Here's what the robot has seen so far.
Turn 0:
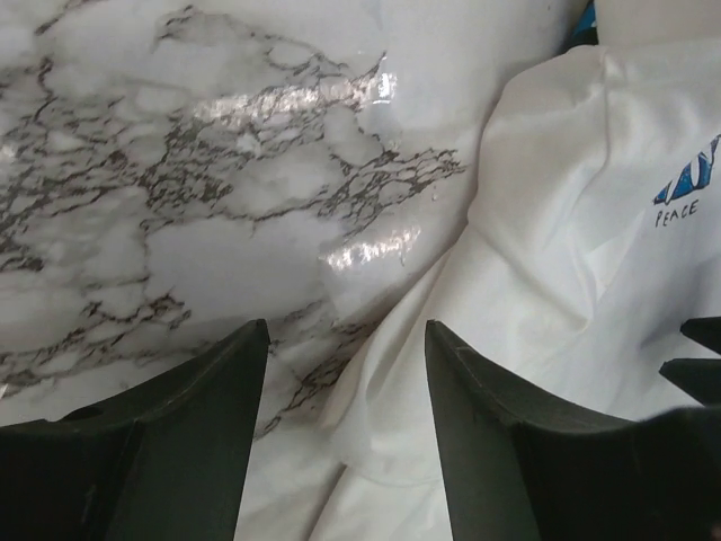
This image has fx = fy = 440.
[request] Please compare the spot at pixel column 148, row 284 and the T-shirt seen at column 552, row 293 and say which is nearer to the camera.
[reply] The spot at pixel column 148, row 284.
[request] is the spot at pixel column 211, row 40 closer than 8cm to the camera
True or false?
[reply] False.
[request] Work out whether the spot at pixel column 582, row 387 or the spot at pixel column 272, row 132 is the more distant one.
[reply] The spot at pixel column 582, row 387.
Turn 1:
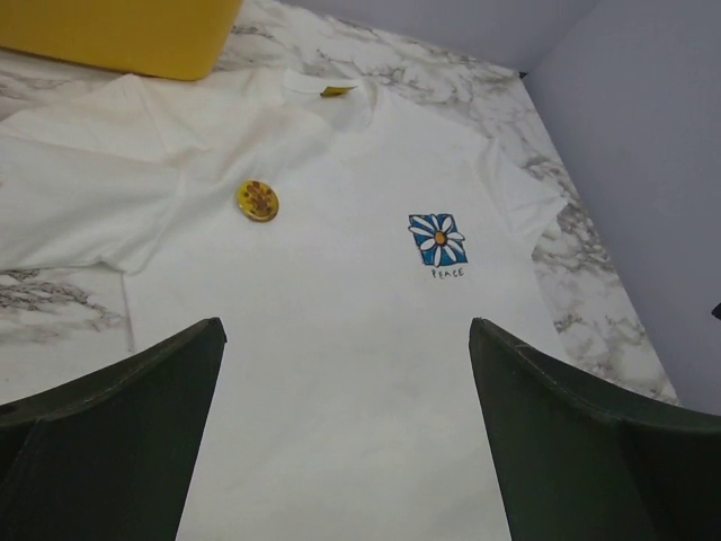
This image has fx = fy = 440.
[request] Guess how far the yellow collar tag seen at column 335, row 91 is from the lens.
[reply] 55.6cm.
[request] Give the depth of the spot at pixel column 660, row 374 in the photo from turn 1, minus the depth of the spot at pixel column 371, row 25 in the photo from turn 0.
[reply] 51.9cm.
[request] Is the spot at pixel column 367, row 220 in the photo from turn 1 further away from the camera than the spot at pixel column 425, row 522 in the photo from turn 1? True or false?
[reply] True.
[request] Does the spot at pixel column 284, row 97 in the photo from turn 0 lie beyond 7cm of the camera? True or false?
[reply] True.
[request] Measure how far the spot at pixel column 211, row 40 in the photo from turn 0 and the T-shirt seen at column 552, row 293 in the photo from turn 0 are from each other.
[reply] 16.2cm.
